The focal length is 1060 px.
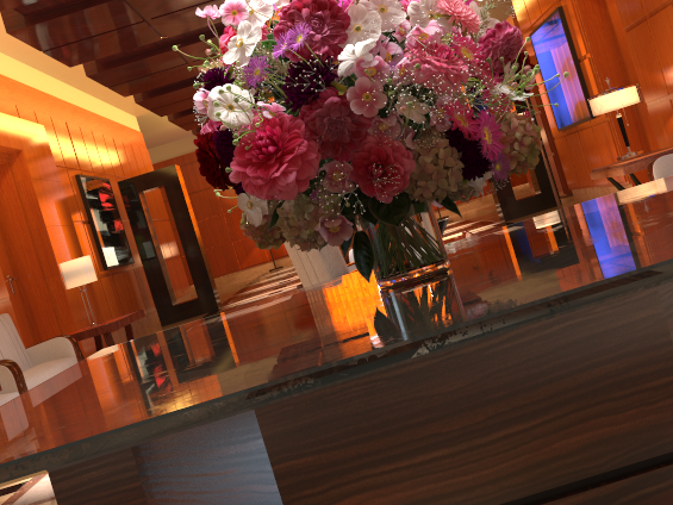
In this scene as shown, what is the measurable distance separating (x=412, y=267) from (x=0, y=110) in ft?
38.2

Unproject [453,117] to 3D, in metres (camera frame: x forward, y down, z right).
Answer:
(1.78, -0.23, 0.20)

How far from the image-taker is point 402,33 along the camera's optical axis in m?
1.78

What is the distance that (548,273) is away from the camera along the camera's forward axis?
1379mm

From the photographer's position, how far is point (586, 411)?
1305mm

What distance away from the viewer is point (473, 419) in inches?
51.5

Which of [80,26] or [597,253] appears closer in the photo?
[597,253]

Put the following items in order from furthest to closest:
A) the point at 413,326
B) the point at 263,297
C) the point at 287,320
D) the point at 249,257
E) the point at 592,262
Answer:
the point at 249,257 > the point at 263,297 > the point at 287,320 > the point at 592,262 > the point at 413,326

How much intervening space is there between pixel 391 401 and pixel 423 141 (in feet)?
1.82

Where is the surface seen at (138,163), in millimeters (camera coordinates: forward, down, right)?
(20862, -1757, -3906)

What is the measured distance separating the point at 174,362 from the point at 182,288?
20.1m

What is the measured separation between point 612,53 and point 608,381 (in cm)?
1181

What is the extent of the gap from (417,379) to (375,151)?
0.54m

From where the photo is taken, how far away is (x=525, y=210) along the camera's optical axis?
17348 mm

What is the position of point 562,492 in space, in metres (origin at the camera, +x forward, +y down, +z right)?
(1.32, 0.30, 0.28)

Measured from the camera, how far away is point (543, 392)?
1.31 m

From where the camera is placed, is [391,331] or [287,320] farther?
[287,320]

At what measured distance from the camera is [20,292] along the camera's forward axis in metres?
12.6

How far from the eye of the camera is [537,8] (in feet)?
46.6

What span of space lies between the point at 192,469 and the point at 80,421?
309 millimetres

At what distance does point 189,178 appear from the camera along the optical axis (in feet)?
94.9

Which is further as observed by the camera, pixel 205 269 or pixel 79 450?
pixel 205 269

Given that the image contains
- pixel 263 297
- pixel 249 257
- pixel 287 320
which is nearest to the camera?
pixel 287 320
